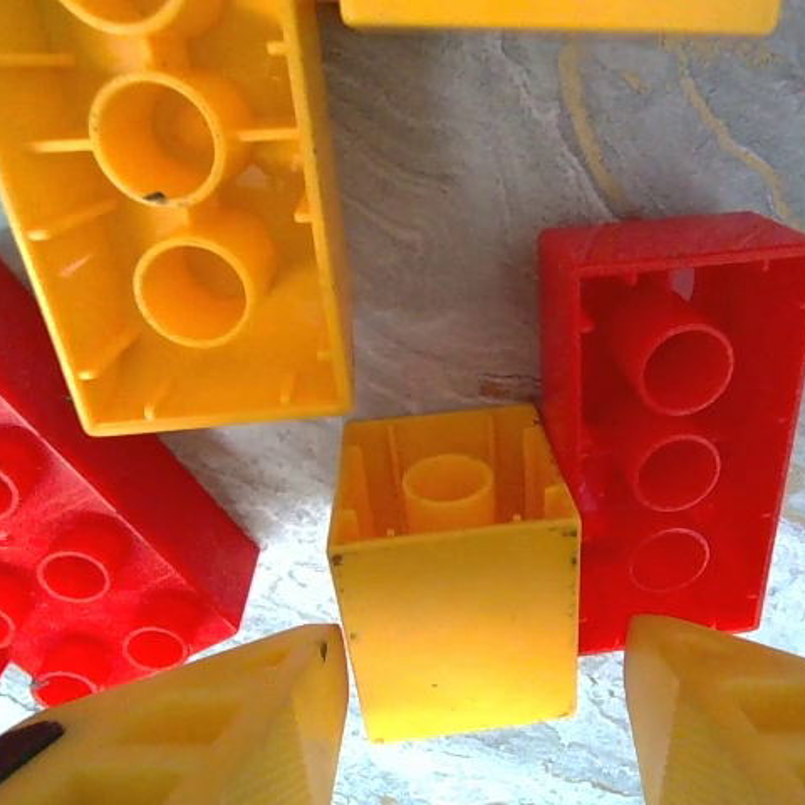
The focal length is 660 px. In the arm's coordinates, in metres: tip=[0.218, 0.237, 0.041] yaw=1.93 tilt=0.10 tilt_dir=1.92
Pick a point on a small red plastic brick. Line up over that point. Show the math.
Small red plastic brick: pixel (96, 566)
Going straight down, the gripper lands at: (487, 651)
Gap right in the image ≈ -0.052 m
Gap up in the image ≈ 0.014 m
Image right, in the arm's axes = (cos(yaw), sin(yaw)) = (cos(1.93), sin(1.93)) = (-0.352, 0.936)
Image up, in the arm's axes = (-sin(yaw), cos(yaw)) = (-0.936, -0.352)
Move = gap right × image right + gap up × image up = -0.052 × (-0.352, 0.936) + 0.014 × (-0.936, -0.352) = (0.005, -0.054) m
Target = tip + move = (0.218, 0.237) + (0.005, -0.054) = (0.223, 0.183) m
Length of the move = √(0.005² + (-0.054)²) = 0.054 m
Lined up to begin with (within 0.02 m)? 0.054 ≥ 0.02, so no
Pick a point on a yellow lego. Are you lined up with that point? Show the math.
Yellow lego: pixel (453, 532)
Going straight down, the gripper lands at: (487, 651)
Gap right in the image ≈ -0.004 m
Gap up in the image ≈ 0.021 m
Image right, in the arm's axes = (cos(yaw), sin(yaw)) = (cos(1.93), sin(1.93)) = (-0.352, 0.936)
Image up, in the arm's axes = (-sin(yaw), cos(yaw)) = (-0.936, -0.352)
Move = gap right × image right + gap up × image up = -0.004 × (-0.352, 0.936) + 0.021 × (-0.936, -0.352) = (-0.018, -0.011) m
Target = tip + move = (0.218, 0.237) + (-0.018, -0.011) = (0.200, 0.226) m
Length of the move = √((-0.018)² + (-0.011)²) = 0.021 m
Lined up (within 0.02 m)? 0.021 ≥ 0.02, so no
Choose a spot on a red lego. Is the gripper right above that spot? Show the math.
Red lego: pixel (681, 319)
Going straight down, the gripper lands at: (487, 651)
Gap right in the image ≈ 0.026 m
Gap up in the image ≈ 0.046 m
Image right, in the arm's axes = (cos(yaw), sin(yaw)) = (cos(1.93), sin(1.93)) = (-0.352, 0.936)
Image up, in the arm's axes = (-sin(yaw), cos(yaw)) = (-0.936, -0.352)
Move = gap right × image right + gap up × image up = 0.026 × (-0.352, 0.936) + 0.046 × (-0.936, -0.352) = (-0.052, 0.008) m
Target = tip + move = (0.218, 0.237) + (-0.052, 0.008) = (0.166, 0.245) m
Length of the move = √((-0.052)² + 0.008²) = 0.053 m
Lined up (within 0.02 m)? 0.053 ≥ 0.02, so no
